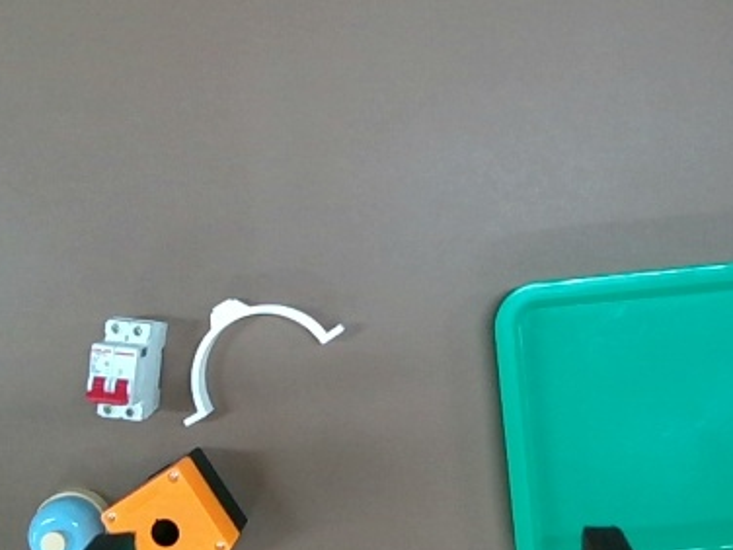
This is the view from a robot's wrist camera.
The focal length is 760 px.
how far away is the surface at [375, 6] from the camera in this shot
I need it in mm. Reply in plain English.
From where the picture was taken, the surface at [375, 6] is about 619 mm away.

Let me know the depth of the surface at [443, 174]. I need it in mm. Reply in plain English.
The estimated depth of the surface at [443, 174] from the camera is 619 mm.

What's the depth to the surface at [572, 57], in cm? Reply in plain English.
The distance between the lens and the surface at [572, 57] is 60.8 cm.

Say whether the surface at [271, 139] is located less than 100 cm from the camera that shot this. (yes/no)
yes

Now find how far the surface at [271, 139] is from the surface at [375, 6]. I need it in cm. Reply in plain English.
The real-world distance between the surface at [375, 6] and the surface at [271, 139] is approximately 13.8 cm.

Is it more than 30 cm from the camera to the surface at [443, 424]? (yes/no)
yes

